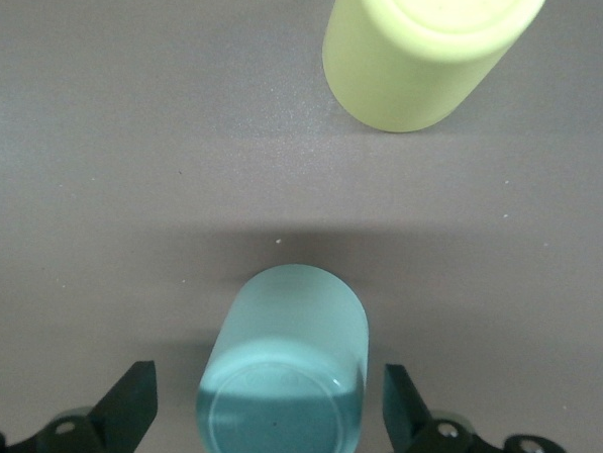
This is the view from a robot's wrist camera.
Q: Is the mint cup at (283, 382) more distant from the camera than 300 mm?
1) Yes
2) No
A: 2
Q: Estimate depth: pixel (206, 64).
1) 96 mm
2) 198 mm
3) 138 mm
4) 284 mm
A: 2
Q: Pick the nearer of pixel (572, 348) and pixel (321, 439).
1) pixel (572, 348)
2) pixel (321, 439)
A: 2
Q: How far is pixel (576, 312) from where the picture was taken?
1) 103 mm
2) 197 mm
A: 2
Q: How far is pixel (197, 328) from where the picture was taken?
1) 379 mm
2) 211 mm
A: 2
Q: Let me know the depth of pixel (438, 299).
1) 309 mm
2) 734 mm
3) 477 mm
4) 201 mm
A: 4
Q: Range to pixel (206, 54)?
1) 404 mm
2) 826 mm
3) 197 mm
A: 3
